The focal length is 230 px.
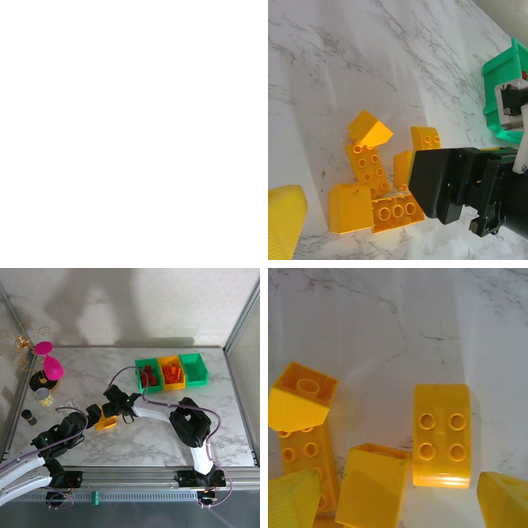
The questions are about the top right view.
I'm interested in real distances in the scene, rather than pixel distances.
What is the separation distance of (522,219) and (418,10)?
37.0 cm

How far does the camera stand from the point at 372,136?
243mm

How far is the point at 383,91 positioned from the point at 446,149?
16.0 cm

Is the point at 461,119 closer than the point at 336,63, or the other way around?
the point at 336,63

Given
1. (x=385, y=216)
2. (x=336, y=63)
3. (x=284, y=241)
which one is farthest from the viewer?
(x=336, y=63)

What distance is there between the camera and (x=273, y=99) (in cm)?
23.5

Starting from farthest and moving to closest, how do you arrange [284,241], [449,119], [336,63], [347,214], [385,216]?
[449,119], [336,63], [385,216], [347,214], [284,241]

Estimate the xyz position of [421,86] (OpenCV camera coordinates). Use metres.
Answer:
(0.035, -0.066, 0.345)

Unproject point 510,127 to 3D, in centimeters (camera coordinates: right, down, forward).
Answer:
(9.2, -0.2, 17.7)

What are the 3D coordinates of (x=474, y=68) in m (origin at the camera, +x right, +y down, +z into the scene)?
(0.151, -0.121, 0.437)

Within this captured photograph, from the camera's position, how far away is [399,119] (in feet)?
1.008

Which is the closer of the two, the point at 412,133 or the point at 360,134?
the point at 360,134

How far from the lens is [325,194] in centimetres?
23.3

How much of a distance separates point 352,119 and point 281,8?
0.149 meters

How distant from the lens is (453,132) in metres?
0.353

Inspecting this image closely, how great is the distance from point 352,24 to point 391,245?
285mm

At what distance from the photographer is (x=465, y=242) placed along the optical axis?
0.993 ft

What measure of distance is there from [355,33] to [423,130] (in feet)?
0.526

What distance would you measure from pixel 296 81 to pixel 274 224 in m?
0.203

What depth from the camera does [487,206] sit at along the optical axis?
0.158 metres

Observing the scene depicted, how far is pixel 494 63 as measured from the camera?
1.377 feet

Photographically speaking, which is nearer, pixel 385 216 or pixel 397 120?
pixel 385 216

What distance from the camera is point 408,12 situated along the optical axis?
1.249ft
